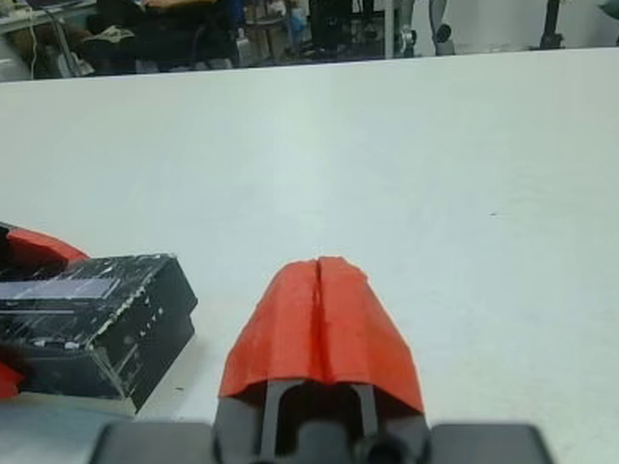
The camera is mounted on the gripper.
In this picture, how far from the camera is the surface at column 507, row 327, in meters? 0.176 m
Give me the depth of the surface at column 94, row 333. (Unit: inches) 5.9 in
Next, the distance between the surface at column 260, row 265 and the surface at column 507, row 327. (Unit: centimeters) 11.9 cm
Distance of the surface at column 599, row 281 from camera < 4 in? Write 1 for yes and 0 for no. 0
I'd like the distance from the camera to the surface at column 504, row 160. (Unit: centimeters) 30.8 cm
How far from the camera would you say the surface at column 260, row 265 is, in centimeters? 23.7 cm
